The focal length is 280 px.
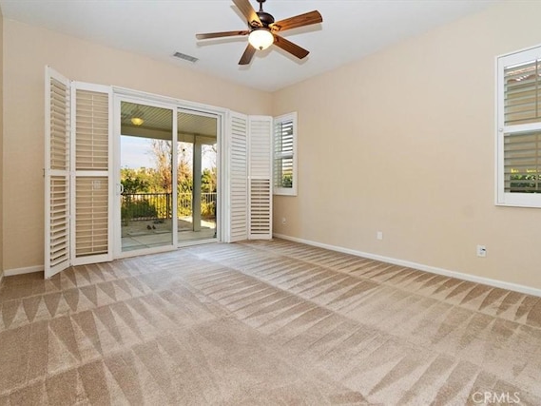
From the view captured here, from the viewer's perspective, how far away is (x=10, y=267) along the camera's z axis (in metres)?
3.51

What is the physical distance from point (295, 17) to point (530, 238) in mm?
3235

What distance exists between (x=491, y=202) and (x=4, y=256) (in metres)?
5.70

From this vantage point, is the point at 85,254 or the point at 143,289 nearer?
the point at 143,289

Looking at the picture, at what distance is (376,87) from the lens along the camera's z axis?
4.21m

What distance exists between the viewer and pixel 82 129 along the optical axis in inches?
154

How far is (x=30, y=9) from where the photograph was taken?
3310mm

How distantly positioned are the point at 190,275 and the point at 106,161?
2.08 m

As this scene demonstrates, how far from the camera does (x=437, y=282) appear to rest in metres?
3.25

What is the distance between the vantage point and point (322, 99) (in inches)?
198

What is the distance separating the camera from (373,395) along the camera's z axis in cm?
152

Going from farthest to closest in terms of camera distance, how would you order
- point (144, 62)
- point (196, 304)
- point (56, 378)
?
point (144, 62) → point (196, 304) → point (56, 378)

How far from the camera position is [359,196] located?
4.47 meters

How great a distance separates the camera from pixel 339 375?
66.2 inches

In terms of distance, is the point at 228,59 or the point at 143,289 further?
the point at 228,59

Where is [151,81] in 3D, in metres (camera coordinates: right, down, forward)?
(-1.90, -1.95, 4.56)

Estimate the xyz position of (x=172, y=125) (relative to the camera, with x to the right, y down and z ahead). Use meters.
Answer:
(-1.66, -1.31, 4.84)

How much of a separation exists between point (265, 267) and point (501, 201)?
2853 millimetres

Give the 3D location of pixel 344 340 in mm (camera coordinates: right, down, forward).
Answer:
(542, 1006, 2054)

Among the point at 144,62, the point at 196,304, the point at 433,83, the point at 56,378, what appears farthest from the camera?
the point at 144,62

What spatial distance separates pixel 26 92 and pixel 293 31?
3.43 m

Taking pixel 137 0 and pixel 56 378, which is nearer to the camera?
pixel 56 378

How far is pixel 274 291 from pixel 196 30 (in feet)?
11.2
